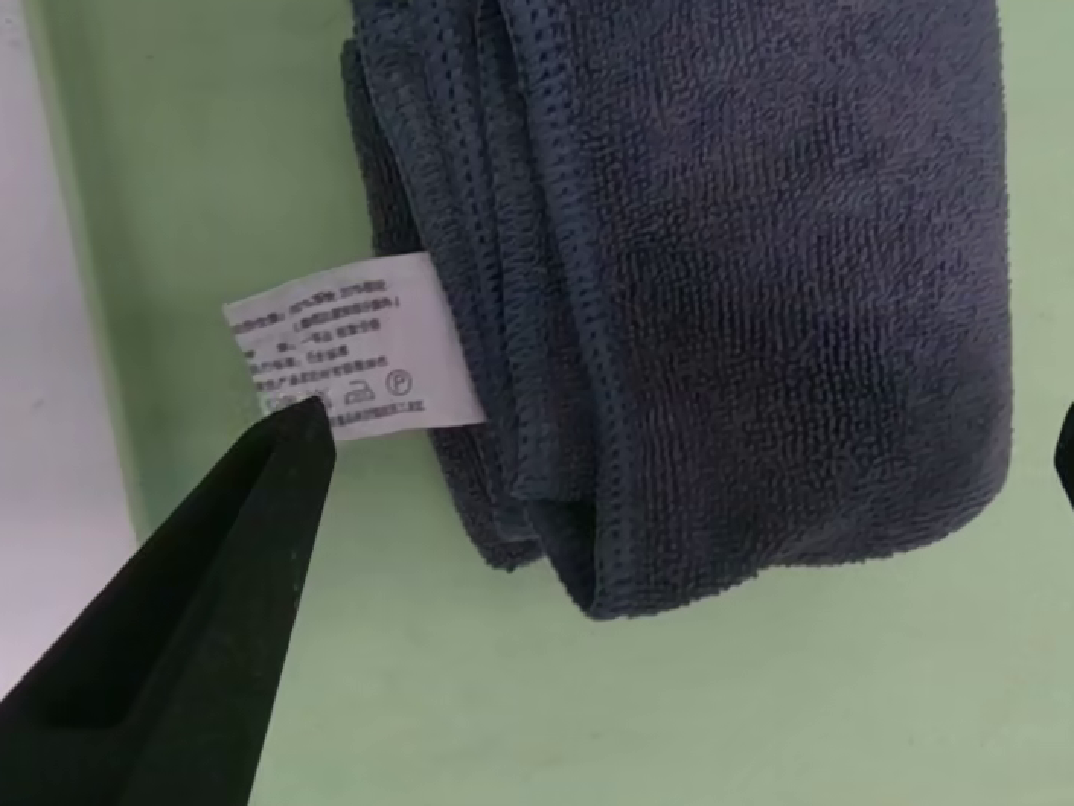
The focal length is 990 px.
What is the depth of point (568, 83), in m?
0.119
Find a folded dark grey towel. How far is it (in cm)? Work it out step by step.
Location: (754, 255)
Edges: (433, 263), (1007, 250)
Size in the image = sqrt((1007 - 433)^2 + (263 - 250)^2) = 574 px
True size: about 8.0 cm
Depth = focal length * true size / size in the image = 990 * 8.0 / 574 = 13.8 cm
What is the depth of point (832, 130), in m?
0.127
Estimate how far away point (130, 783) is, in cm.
7.0
